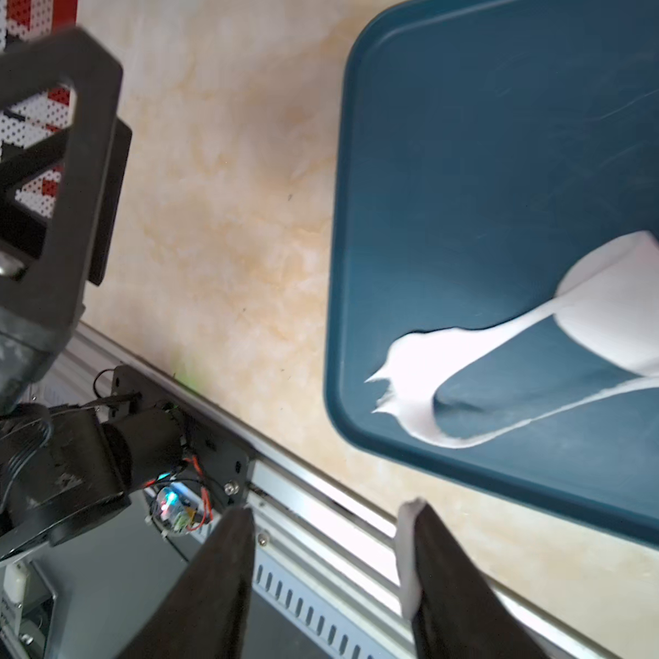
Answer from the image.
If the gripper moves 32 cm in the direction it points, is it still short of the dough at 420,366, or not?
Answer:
No
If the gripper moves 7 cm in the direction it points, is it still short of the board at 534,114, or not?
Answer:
Yes
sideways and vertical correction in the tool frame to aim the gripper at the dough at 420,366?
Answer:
Right: 6.2 cm, then down: 4.3 cm
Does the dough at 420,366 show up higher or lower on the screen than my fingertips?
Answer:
Higher
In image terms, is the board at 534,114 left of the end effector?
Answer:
No
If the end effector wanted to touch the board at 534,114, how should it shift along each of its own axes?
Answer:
Right: 11.5 cm, then up: 9.3 cm, then forward: 16.9 cm
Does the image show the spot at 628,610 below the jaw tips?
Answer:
Yes
